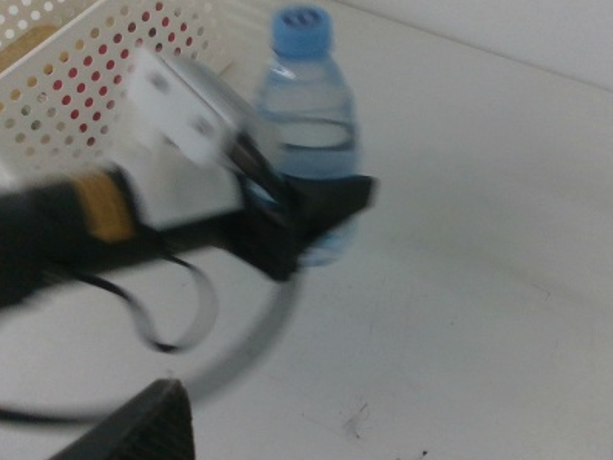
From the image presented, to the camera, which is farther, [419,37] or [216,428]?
[419,37]

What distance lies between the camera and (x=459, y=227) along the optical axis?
1.794 feet

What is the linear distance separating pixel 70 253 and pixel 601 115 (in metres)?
0.470

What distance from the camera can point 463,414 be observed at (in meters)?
0.454

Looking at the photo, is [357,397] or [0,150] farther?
[0,150]

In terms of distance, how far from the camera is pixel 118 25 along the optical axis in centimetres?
57.0

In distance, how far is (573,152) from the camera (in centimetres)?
57.7

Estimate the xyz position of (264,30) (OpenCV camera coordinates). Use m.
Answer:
(-0.043, -0.207, 0.736)

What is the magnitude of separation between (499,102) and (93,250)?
42.2cm

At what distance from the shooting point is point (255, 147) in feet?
1.113

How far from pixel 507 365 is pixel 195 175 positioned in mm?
257

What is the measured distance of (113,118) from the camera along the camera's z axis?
0.612 m

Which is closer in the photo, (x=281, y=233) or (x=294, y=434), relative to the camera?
(x=281, y=233)

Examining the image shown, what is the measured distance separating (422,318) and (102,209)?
25.9 centimetres

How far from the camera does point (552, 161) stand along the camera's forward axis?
0.574m

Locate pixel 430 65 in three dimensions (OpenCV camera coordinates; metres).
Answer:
(0.118, -0.158, 0.667)

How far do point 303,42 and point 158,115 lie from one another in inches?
3.23

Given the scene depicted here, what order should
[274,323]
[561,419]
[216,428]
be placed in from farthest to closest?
1. [274,323]
2. [216,428]
3. [561,419]

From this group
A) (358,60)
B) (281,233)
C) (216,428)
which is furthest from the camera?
(358,60)

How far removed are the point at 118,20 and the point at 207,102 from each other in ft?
0.935

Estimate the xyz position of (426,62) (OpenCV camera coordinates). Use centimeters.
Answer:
(11.6, -16.1, 67.1)

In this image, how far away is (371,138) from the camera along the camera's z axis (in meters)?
0.620

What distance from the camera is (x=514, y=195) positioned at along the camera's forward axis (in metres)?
0.558
